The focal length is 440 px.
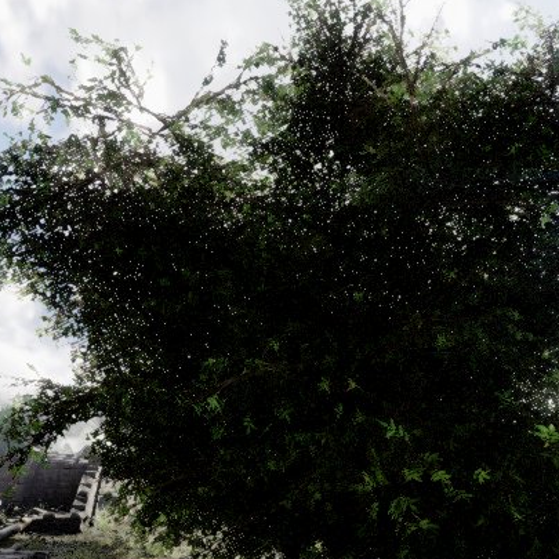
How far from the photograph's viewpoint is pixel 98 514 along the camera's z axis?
3719 centimetres

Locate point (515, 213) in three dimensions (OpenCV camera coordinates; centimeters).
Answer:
(156, -43, 298)

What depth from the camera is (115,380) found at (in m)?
3.61

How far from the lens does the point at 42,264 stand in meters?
3.72

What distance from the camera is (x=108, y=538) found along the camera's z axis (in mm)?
23894

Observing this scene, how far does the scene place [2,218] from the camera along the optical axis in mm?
2978

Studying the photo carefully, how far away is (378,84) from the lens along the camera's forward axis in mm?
5557

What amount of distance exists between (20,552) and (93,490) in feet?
74.5

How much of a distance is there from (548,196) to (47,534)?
2928 centimetres

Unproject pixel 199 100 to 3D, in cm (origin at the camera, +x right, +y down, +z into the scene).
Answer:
(-48, -106, 272)

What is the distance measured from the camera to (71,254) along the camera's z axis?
3.87 m

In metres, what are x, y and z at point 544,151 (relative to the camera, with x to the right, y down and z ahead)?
(1.25, -0.60, 2.14)

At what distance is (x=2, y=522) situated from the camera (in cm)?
2353

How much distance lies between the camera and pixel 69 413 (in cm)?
404
